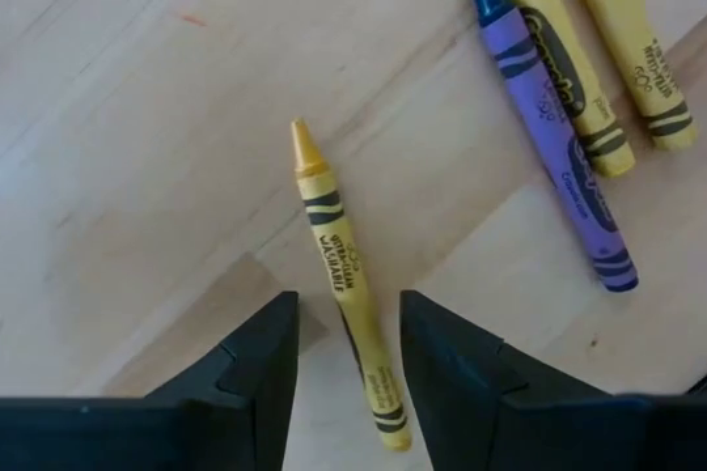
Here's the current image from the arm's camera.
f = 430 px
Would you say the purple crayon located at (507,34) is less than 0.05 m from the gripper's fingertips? No
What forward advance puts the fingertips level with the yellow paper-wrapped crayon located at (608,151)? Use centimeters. 0.7 cm
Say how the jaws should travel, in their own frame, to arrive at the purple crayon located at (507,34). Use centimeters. 3.2 cm to the right; 6.6 cm up; 0.5 cm forward
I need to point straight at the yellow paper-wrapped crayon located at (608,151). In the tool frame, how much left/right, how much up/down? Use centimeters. 6.2 cm to the right; 4.1 cm up
